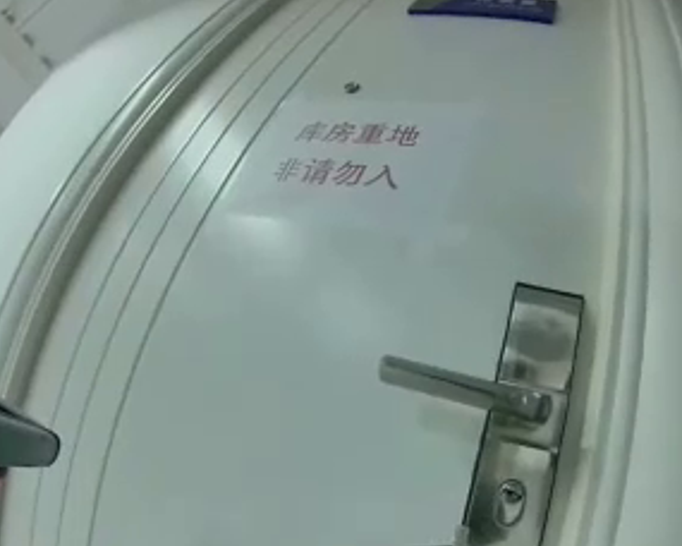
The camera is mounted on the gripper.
Can the camera see the round keyhole right now? Reply YES or NO.

YES

What distance separates the lever handle from the camera?

Around 9.4 inches

Estimate depth: pixel x=333, y=501.

Around 11.3 inches

